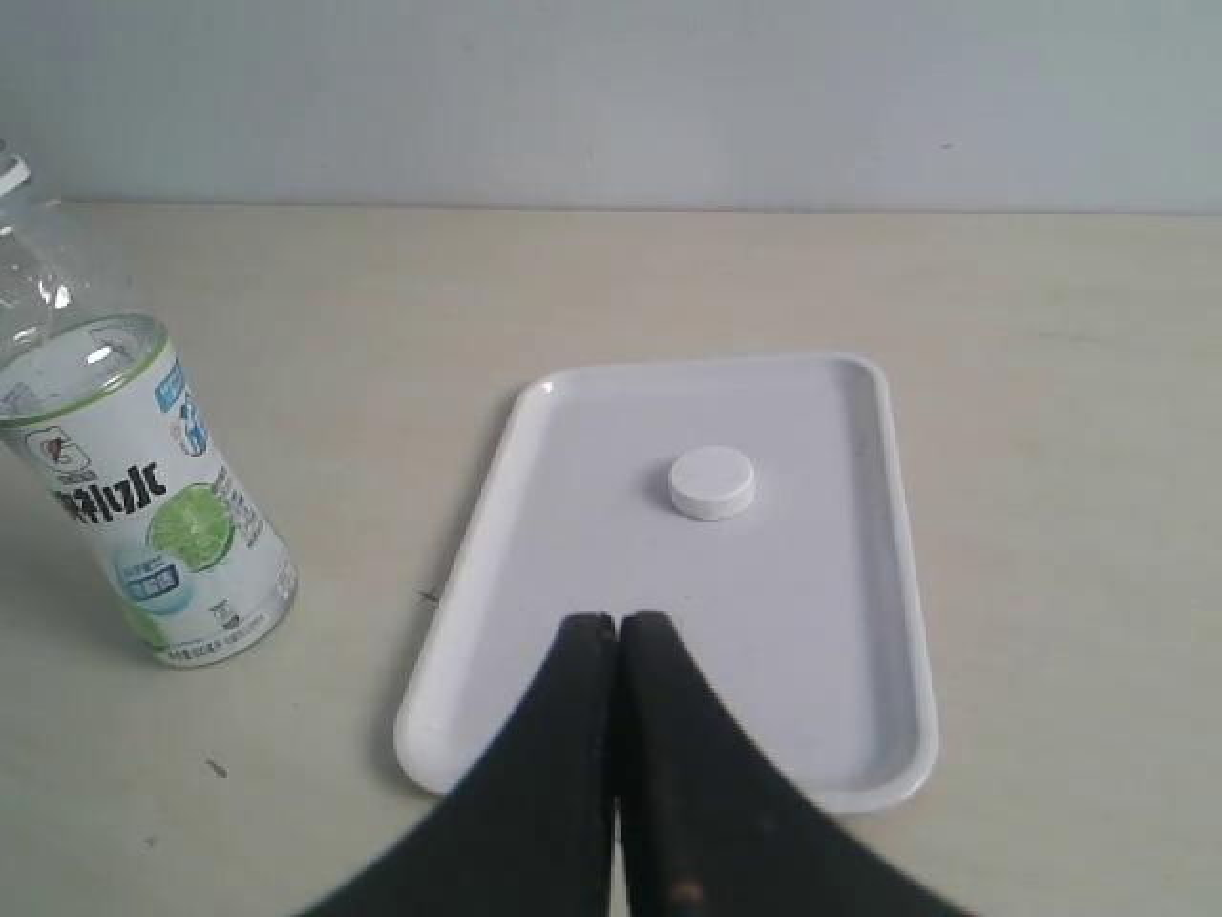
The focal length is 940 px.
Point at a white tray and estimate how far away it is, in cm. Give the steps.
Position in the image: (791, 597)
Edge pixels: (456, 564), (917, 588)
Size in the image = sqrt((917 - 456)^2 + (588 - 564)^2) = 462 px
True size: about 19.8 cm
Depth = focal length * true size / size in the image = 940 * 19.8 / 462 = 40.3 cm
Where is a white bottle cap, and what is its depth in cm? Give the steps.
Position in the image: (711, 476)
Edge pixels: (671, 484), (755, 484)
Size in the image = 755 - 671 = 84 px
True size: about 3.9 cm
Depth = focal length * true size / size in the image = 940 * 3.9 / 84 = 43.6 cm
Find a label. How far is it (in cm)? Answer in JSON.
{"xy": [201, 572], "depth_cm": 38.4}
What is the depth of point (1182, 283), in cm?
52.6
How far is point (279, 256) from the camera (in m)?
0.747
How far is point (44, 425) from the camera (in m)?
0.324
